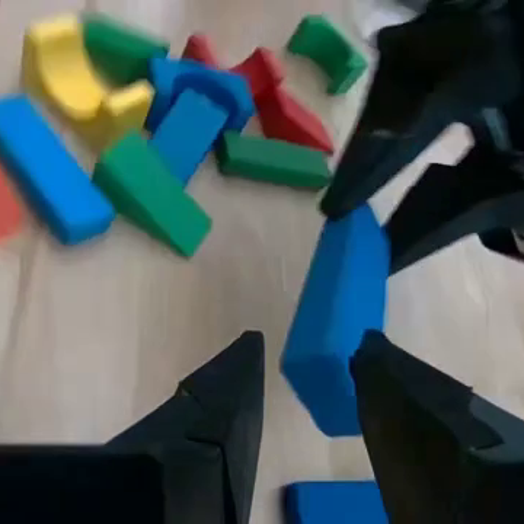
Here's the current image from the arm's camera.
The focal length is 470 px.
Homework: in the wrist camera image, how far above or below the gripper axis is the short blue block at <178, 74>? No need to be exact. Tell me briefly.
6 centimetres up relative to the gripper axis.

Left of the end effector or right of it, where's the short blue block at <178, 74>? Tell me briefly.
Hmm, left.

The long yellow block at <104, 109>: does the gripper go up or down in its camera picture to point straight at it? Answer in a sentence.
Go up.

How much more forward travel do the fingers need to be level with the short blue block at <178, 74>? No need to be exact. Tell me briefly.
Around 18 centimetres forward.

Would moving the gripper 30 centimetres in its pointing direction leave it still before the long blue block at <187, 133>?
no

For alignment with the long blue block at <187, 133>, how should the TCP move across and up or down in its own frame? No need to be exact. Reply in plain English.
6 centimetres to the left and 3 centimetres up in the gripper's own frame.

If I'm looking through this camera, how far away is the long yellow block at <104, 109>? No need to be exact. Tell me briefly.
Approximately 23 centimetres.

